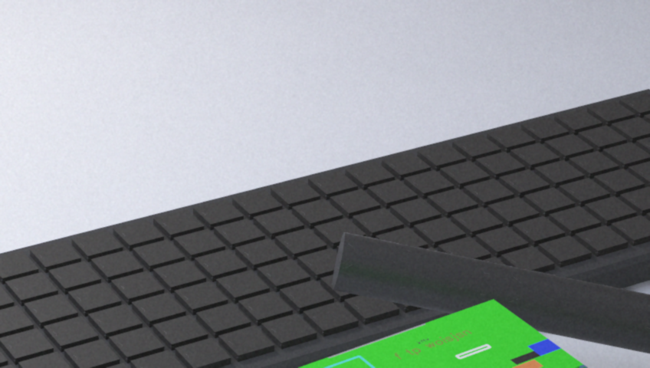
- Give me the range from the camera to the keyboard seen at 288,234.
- 93.5 centimeters
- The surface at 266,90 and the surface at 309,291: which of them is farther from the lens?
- The surface at 266,90
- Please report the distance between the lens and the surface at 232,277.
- 90.4 centimeters
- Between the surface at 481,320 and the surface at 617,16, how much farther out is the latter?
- 60.9 centimeters
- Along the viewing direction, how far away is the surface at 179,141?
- 104.4 centimeters
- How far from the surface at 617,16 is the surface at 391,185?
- 25.9 centimeters
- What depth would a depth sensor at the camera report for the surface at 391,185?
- 97.5 centimeters
